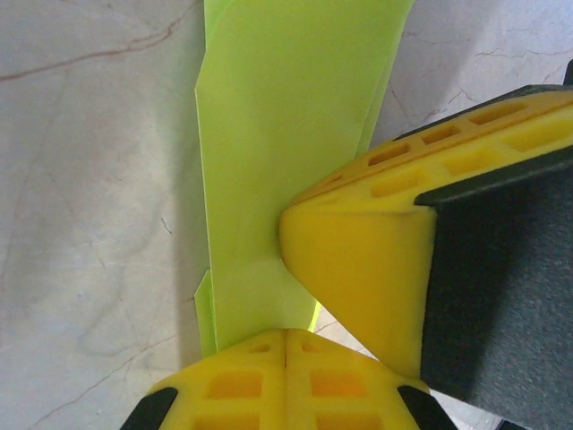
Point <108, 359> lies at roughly 66 mm from the camera.
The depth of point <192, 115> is 66 mm.
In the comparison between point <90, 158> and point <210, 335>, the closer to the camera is point <90, 158>.
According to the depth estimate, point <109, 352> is 66 mm from the camera.
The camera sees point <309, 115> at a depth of 81 mm.
